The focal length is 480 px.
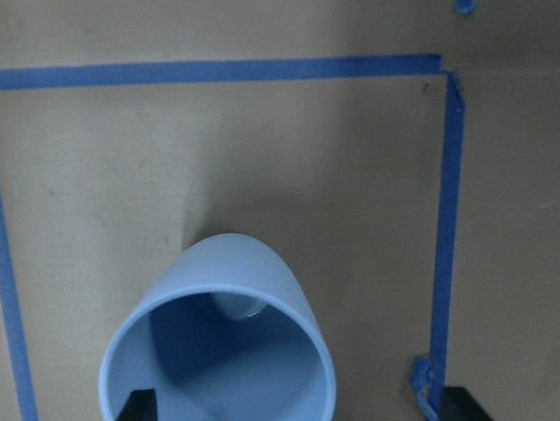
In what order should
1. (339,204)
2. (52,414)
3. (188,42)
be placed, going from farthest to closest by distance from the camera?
(52,414) > (339,204) > (188,42)

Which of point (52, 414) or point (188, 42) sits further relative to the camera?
point (52, 414)

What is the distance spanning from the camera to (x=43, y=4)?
0.725 ft

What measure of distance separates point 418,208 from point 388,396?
0.375ft

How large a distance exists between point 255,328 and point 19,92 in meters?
0.168

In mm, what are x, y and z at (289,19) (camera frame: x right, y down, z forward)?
(4, -90, 227)

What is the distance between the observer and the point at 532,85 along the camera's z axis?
23.9cm

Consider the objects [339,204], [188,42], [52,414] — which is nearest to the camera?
[188,42]

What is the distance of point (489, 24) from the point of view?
0.231m

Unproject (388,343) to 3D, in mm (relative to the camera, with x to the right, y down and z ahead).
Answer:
(62, 75, 271)

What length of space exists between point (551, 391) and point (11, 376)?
12.43 inches

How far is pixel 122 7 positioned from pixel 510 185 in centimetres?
21.2

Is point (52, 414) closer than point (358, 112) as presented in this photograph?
No

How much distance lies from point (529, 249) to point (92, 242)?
23.4 centimetres

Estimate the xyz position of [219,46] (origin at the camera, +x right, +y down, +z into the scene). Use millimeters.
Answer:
(-29, -78, 229)

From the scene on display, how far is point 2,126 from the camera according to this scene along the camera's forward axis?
23.3 cm

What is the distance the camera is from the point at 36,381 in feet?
0.879

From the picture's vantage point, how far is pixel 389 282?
261mm

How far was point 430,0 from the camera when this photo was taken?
228 millimetres

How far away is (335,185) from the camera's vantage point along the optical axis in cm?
24.7

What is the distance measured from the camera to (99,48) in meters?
0.227

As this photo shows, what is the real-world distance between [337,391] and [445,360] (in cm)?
6.5

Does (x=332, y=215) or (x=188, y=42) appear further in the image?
(x=332, y=215)
